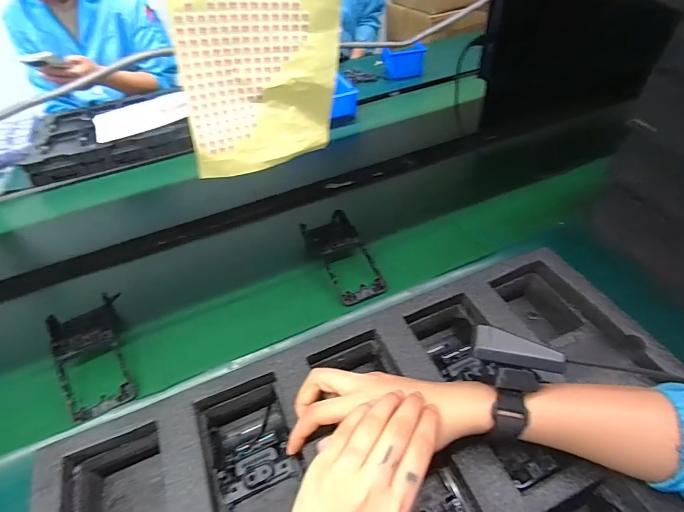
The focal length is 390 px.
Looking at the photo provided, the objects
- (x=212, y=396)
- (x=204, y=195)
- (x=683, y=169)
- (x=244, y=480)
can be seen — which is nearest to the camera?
(x=244, y=480)

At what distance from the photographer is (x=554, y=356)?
30.7cm

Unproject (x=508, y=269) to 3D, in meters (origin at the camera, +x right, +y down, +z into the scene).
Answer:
(0.204, 0.016, 0.479)

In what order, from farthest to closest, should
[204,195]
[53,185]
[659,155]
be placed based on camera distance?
[204,195], [53,185], [659,155]

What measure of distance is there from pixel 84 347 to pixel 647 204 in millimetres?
784

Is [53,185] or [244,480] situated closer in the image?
[244,480]

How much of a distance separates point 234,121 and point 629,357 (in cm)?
44.9

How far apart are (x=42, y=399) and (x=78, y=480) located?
0.225 metres

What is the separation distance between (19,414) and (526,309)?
2.238 ft

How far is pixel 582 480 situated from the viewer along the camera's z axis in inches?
12.51

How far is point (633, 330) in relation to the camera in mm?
404

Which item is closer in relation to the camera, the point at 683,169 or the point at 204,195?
the point at 683,169

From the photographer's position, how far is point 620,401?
0.311 meters

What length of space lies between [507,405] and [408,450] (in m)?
0.094

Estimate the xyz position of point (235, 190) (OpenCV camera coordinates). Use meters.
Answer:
(-0.283, -0.175, 1.040)

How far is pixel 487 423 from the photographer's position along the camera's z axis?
30.7cm

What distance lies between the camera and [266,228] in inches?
26.52

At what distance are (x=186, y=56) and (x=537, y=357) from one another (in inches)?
13.36

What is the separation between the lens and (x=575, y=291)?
0.450 meters

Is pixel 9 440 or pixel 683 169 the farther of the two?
pixel 9 440

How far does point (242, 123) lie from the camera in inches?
12.39

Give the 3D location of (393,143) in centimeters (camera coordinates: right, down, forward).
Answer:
(12.4, -26.8, 93.3)

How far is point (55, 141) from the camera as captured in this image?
92.8 cm
